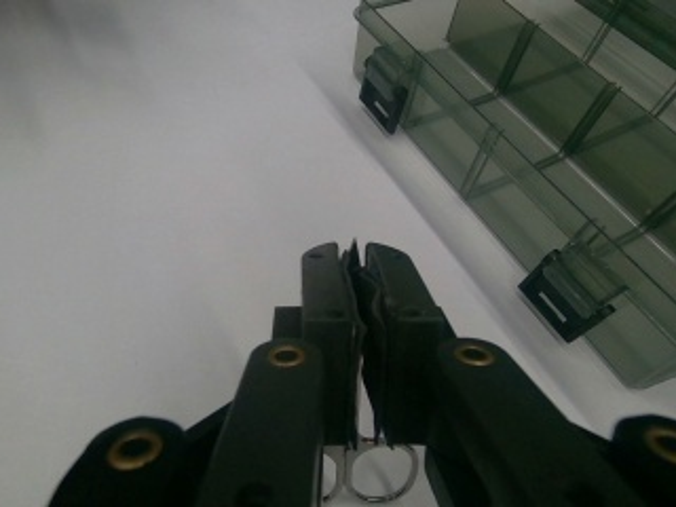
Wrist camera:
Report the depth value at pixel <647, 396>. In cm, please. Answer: It's roughly 16.7 centimeters from the lens.
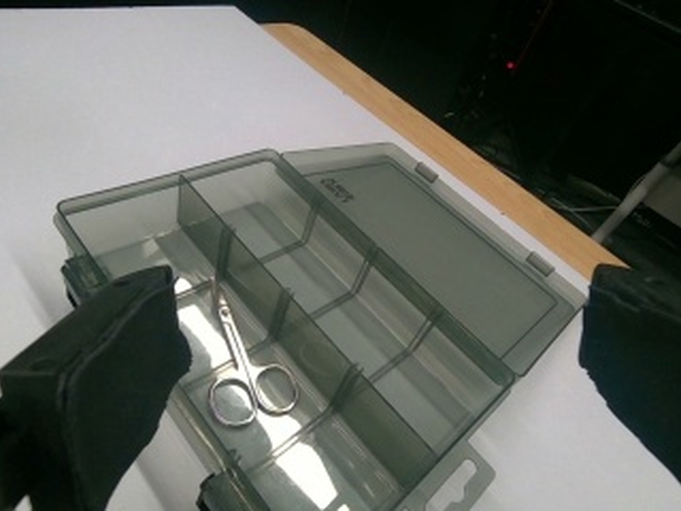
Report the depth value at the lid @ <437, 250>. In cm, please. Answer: It's roughly 33.2 centimeters from the lens.
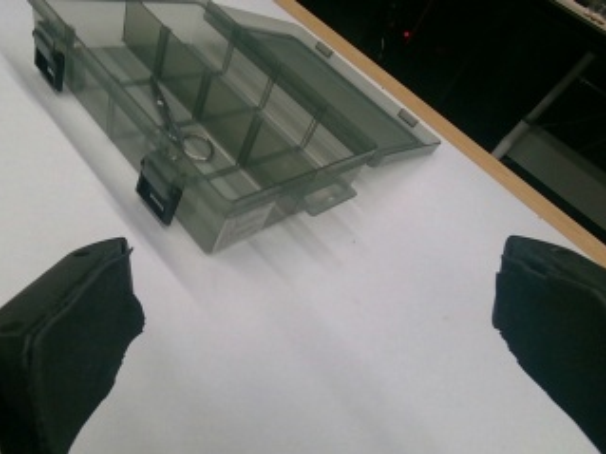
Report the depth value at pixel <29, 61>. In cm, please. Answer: It's roughly 25.3 centimeters from the lens.
